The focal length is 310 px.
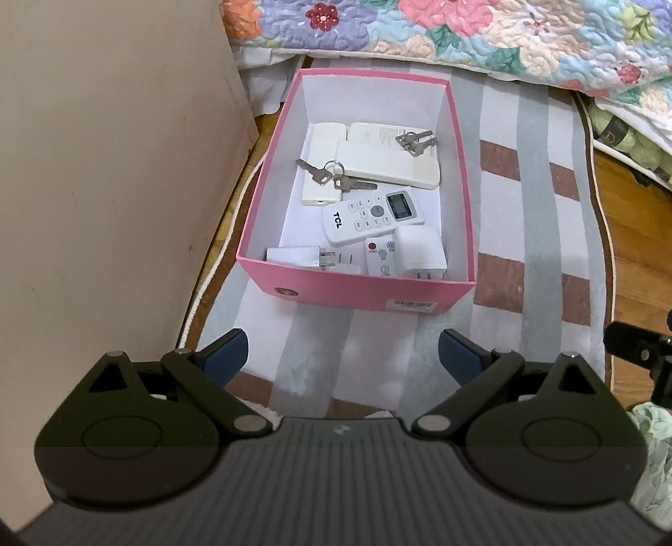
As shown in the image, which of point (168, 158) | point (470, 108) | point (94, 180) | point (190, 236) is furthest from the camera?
point (470, 108)

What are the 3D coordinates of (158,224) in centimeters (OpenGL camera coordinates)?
(-17.8, 3.8, -27.6)

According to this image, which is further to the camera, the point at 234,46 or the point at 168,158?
the point at 234,46

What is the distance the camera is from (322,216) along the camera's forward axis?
377mm

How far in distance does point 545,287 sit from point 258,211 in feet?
1.169

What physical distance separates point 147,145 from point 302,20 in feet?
0.882

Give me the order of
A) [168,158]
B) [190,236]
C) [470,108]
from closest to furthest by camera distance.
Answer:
[168,158] → [190,236] → [470,108]

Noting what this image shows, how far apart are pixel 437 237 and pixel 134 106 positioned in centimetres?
33.2

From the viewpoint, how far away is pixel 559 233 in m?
0.366

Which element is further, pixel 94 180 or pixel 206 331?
pixel 206 331

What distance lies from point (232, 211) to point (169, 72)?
0.713 ft

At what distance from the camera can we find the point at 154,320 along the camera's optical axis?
0.952ft

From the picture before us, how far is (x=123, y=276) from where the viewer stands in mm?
237

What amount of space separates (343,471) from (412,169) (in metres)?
0.396

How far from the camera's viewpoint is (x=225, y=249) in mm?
386

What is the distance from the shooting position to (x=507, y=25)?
30.1 cm

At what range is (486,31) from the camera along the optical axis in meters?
0.318

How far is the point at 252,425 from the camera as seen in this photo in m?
0.059

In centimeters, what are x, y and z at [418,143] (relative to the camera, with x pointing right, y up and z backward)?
(11.6, 17.1, -41.7)

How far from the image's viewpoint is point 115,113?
181 mm

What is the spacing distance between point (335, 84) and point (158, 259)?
1.015ft

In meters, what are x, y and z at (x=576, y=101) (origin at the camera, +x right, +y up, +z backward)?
(0.443, 0.298, -0.395)

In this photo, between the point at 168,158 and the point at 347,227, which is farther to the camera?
the point at 347,227
